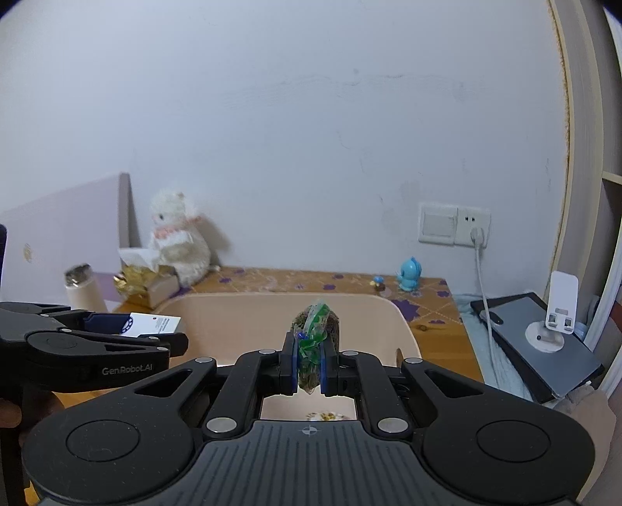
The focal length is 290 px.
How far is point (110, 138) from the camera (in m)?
0.652
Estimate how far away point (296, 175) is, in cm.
62.1
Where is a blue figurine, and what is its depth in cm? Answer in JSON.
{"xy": [409, 274], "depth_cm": 58.2}
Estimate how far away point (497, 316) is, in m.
0.537
